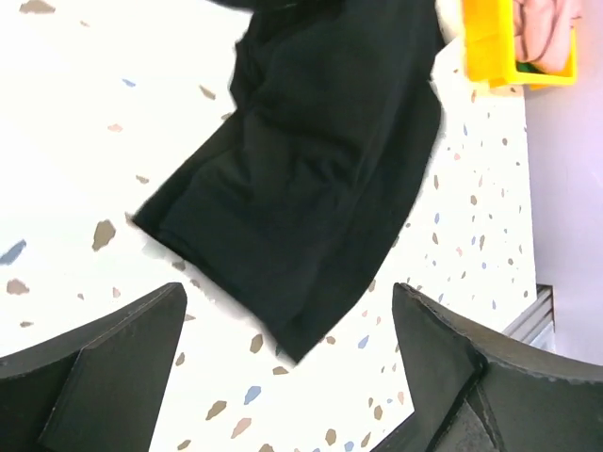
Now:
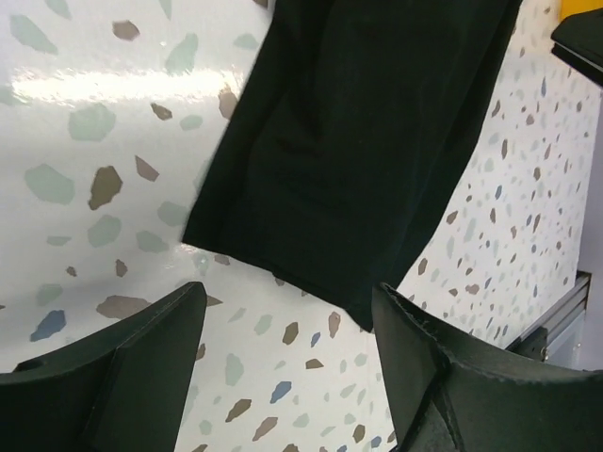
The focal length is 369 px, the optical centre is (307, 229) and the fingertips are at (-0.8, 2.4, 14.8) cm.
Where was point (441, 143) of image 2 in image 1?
[367, 183]
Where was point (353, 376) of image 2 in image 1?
[315, 383]
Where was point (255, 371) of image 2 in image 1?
[226, 375]
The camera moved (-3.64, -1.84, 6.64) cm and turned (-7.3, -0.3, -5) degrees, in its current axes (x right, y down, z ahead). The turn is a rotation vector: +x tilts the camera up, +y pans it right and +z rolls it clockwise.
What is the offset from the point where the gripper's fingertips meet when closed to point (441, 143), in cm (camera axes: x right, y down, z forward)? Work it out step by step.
In image 1: (367, 183)
Lens distortion: small
Corrected for the turn = (367, 183) rotated by (7.3, 0.3, 5) degrees = (376, 140)
Disparity in x = 376 − 441 = -65 px
Pixels from centre = 376 − 307 = 69 px
Depth = (focal length × move right − pixels from centre × move ahead) ÷ disparity = (369 × (-3.64) − 69 × 6.64) ÷ (-65) = (-1343.16 − 458.16) ÷ (-65) = -1801.32 ÷ (-65) = 27.7 cm
Right of the camera = (x − centre x) × depth ÷ focal length = (441 − 307) × 27.7 ÷ 369 = 10.1 cm
Down from the camera = (y − centre y) × depth ÷ focal length = (143 − 229) × 27.7 ÷ 369 = -6.5 cm
Offset = (right, down, depth) − fingertips = (10.1, -6.5, 27.7) − (-0.8, 2.4, 14.8) = (10.9, -8.9, 12.9) cm
Between the fingers? no
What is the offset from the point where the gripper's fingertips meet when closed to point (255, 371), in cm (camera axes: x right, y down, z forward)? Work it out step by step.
In image 1: (226, 375)
Lens distortion: small
Corrected for the turn = (226, 375) rotated by (7.3, 0.3, 5) degrees = (221, 316)
Disparity in y = 316 − 371 = -55 px
Pixels from centre = 316 − 229 = 87 px
Depth = (focal length × move down − pixels from centre × move ahead) ÷ disparity = (369 × (-1.84) − 87 × 6.64) ÷ (-55) = (-678.96 − 577.68) ÷ (-55) = -1256.64 ÷ (-55) = 22.8 cm
Right of the camera = (x − centre x) × depth ÷ focal length = (255 − 307) × 22.8 ÷ 369 = -3.2 cm
Down from the camera = (y − centre y) × depth ÷ focal length = (371 − 229) × 22.8 ÷ 369 = 8.8 cm
Offset = (right, down, depth) − fingertips = (-3.2, 8.8, 22.8) − (-0.8, 2.4, 14.8) = (-2.4, 6.4, 8.0) cm
Between the fingers? no
